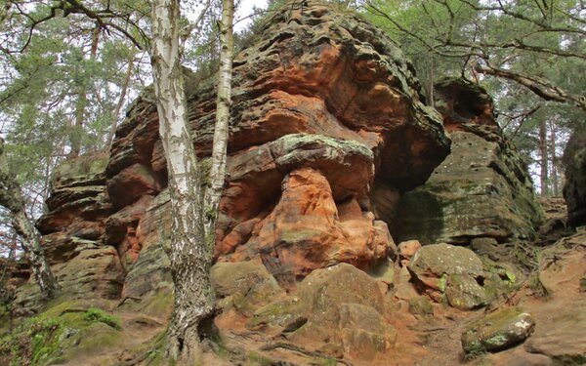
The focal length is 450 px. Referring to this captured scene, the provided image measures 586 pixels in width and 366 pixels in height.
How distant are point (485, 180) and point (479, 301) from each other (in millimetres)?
6492

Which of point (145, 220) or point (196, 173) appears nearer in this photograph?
point (196, 173)

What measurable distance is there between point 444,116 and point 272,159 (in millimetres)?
10996

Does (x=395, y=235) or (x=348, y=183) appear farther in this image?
(x=395, y=235)

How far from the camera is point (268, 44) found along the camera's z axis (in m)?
13.0

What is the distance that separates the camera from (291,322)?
7730mm

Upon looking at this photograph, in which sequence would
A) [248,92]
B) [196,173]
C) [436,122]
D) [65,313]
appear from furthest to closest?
[436,122]
[248,92]
[65,313]
[196,173]

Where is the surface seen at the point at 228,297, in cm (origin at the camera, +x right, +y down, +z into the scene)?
(-127, 223, 884)

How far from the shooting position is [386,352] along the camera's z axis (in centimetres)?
757

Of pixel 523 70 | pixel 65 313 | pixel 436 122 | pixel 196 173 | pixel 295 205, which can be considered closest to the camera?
pixel 196 173

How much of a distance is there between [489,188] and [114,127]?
1732 centimetres

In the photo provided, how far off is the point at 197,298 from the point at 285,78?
25.2ft

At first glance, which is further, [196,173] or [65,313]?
[65,313]

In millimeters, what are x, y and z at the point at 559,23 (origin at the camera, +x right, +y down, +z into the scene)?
(9374, -5607, 15977)

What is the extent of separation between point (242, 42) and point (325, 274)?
31.0 feet

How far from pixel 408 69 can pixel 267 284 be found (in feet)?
30.6

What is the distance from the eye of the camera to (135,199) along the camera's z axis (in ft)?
47.9

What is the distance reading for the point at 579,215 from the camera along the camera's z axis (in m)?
13.0

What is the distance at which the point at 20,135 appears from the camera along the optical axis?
759 inches

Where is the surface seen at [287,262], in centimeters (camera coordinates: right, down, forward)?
(-11, 166, 952)

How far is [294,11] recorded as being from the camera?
13.5 meters

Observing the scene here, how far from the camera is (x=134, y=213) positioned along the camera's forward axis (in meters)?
14.1

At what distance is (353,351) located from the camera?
23.8 feet
